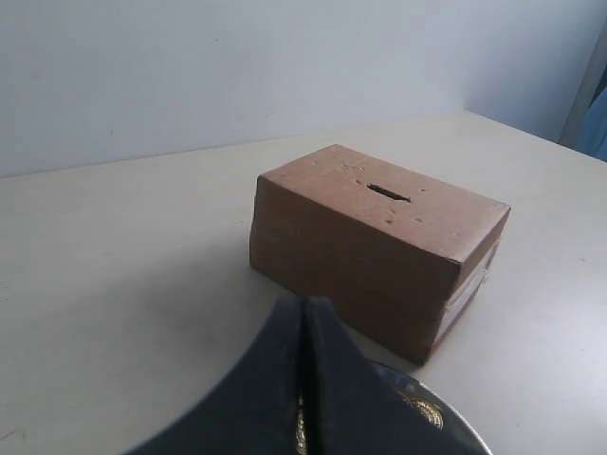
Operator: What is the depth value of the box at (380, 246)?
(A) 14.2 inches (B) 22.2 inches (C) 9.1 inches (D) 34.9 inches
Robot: (A) 14.2 inches
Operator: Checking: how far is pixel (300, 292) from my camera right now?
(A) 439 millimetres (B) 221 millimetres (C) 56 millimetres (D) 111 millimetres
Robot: (A) 439 millimetres
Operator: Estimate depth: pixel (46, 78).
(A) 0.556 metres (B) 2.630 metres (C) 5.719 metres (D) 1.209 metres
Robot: (A) 0.556 metres
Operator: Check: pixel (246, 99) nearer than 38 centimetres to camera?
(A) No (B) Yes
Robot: (A) No
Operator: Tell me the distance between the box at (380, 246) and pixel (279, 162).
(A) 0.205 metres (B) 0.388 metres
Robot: (B) 0.388 metres
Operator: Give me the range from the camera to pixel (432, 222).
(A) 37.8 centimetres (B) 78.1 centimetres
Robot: (A) 37.8 centimetres
